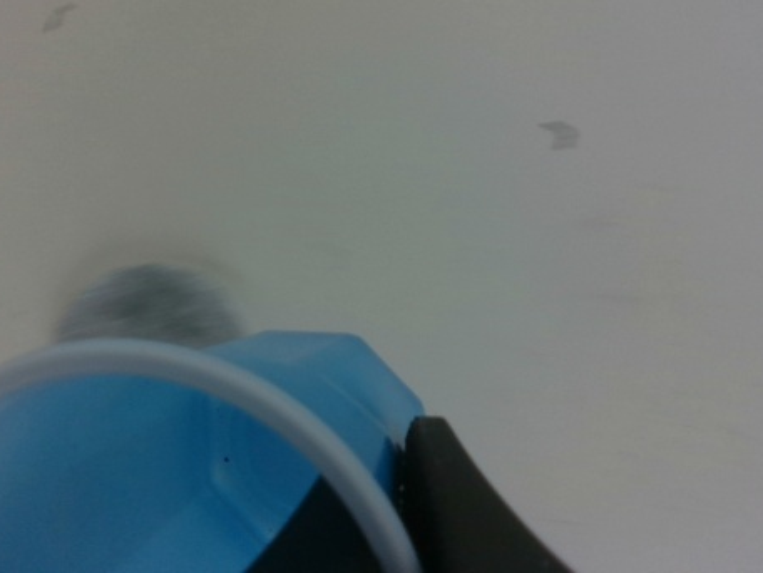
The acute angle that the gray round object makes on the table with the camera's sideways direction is 3 degrees.
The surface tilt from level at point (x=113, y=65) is 0 degrees.
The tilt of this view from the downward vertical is 7 degrees.
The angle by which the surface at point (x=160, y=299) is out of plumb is 88 degrees.
